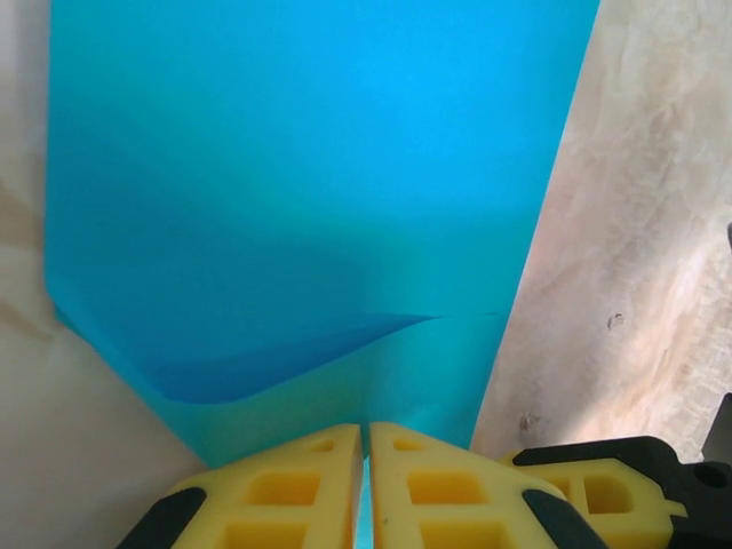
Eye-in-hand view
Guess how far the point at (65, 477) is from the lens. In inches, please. 2.4 in or so.
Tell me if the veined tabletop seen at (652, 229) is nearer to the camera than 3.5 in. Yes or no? no
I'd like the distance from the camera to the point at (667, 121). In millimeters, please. Roughly 145 mm.
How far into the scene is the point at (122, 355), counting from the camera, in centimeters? I'd say 6.1 cm.
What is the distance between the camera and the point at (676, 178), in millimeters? Estimated at 162 mm.
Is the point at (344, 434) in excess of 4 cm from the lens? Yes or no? yes
